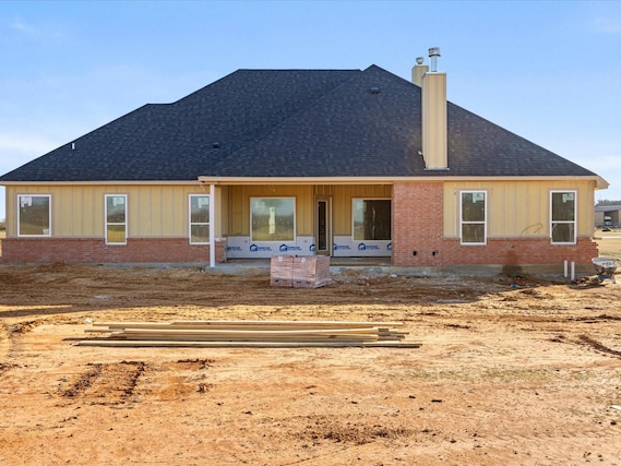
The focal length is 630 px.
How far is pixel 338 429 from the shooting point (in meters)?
6.10

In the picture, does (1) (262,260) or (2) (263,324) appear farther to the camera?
(1) (262,260)

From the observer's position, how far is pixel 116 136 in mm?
23856

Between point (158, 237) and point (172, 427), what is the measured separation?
16.0 meters

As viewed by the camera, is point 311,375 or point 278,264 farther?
point 278,264

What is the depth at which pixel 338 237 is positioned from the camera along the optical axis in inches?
939

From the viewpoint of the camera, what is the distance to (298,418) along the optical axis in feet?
21.1

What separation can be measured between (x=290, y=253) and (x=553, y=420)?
17.2 m

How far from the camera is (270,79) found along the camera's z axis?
26.9 m

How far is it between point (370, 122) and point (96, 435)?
61.4 feet

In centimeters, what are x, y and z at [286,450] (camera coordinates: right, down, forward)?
(-21, 191, 557)

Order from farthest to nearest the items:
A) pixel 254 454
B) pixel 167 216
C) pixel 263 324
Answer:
pixel 167 216 → pixel 263 324 → pixel 254 454

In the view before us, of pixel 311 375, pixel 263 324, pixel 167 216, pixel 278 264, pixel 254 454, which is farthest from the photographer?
pixel 167 216

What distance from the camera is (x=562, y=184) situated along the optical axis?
67.2ft

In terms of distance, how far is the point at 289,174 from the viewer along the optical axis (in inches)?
808

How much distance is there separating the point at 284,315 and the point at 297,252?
10259 millimetres

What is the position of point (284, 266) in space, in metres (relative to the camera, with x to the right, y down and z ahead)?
(-0.74, 0.96, 17.97)

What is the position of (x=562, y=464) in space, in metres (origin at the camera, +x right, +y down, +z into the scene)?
(2.09, 1.92, 5.27)

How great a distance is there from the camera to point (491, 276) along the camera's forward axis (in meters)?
20.3

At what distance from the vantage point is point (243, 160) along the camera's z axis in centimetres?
2129

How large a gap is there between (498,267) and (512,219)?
1.62 m

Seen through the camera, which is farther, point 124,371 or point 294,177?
point 294,177

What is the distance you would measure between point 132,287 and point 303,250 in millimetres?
7278
